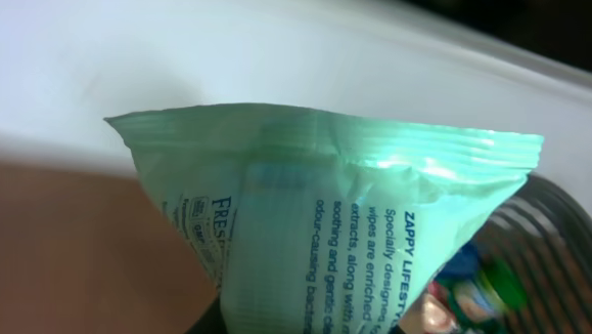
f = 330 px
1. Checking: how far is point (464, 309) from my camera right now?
49.4 centimeters.
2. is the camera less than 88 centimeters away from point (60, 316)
Yes.
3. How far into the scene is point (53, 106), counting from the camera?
47.1 centimeters.
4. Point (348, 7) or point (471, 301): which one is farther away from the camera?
Point (471, 301).
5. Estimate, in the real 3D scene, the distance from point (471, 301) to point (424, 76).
34.1 centimeters.
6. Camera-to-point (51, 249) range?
47.6 centimeters.
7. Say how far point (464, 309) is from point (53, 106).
67.0 centimeters.
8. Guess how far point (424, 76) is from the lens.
46.5 centimeters.
